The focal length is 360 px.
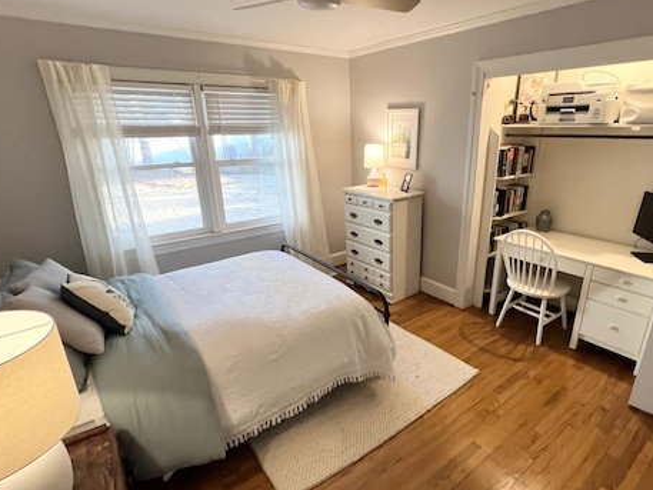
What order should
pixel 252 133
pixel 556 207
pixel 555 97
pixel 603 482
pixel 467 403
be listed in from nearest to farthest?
pixel 603 482 < pixel 467 403 < pixel 555 97 < pixel 556 207 < pixel 252 133

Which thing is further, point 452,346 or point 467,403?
point 452,346

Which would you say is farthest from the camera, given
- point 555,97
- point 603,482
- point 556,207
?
point 556,207

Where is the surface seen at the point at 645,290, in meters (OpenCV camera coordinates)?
(1.98, 0.28, 2.00)

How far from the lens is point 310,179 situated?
3.78 metres

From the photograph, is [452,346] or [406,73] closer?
[452,346]

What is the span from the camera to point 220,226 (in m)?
3.61

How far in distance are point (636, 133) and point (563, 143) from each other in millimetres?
504

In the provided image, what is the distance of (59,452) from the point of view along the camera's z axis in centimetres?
107

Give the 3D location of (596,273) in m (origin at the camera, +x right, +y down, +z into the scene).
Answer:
(1.83, 0.19, 2.22)

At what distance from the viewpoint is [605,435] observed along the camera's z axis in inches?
68.0

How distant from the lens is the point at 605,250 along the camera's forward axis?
7.90ft

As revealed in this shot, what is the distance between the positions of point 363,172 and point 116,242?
7.98 feet

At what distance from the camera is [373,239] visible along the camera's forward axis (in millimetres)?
3331

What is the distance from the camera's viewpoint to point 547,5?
2.12 meters

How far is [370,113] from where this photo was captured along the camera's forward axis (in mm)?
3711

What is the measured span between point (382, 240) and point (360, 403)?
154 centimetres

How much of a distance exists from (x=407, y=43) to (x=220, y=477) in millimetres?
3385

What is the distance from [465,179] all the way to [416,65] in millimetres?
1090

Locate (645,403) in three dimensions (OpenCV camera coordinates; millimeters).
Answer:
(1839, 914, 1827)

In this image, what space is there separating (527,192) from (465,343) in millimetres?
1522

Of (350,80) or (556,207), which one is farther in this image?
(350,80)

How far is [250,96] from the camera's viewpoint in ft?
11.4
